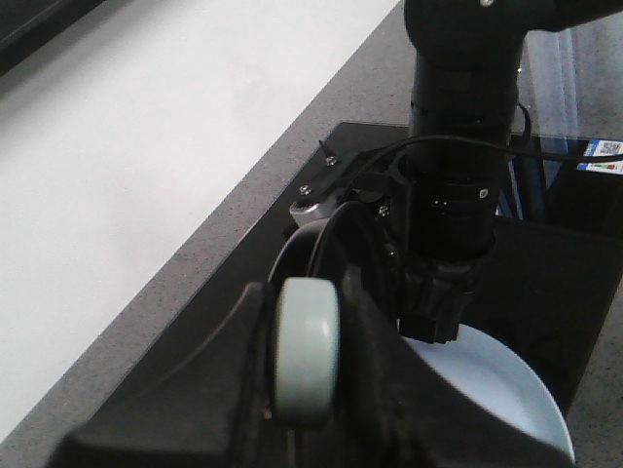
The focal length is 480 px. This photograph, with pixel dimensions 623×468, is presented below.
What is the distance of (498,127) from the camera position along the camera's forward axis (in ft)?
0.834

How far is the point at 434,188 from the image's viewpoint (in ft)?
0.898

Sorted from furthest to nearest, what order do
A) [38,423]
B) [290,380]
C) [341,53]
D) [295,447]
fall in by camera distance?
1. [341,53]
2. [38,423]
3. [295,447]
4. [290,380]

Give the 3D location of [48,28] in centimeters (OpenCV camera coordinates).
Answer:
(-25.9, -18.0, 47.3)

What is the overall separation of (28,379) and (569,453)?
565 millimetres

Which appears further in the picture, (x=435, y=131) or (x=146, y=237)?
(x=146, y=237)

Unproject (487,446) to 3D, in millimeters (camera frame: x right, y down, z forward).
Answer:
(22, 29, 61)

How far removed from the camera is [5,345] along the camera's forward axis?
0.539 metres

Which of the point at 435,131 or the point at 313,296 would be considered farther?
the point at 435,131

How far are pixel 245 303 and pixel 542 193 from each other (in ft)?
1.449

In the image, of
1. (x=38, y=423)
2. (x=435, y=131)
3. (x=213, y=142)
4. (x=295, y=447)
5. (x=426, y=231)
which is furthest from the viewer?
(x=213, y=142)

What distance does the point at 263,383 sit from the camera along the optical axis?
9.3 cm

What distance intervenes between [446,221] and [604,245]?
217 mm

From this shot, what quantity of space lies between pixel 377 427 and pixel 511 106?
8.77 inches

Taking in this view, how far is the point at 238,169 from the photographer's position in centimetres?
72.8

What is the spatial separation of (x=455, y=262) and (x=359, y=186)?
0.244 feet

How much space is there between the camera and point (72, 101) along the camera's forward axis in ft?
1.754

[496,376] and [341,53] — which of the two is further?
[341,53]

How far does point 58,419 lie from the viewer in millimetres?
543

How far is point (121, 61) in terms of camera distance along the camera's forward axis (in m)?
0.565

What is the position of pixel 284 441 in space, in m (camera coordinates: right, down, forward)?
(-0.006, 0.052, 0.110)

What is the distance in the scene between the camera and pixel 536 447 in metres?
0.062

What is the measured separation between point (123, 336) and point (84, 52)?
33.8 centimetres
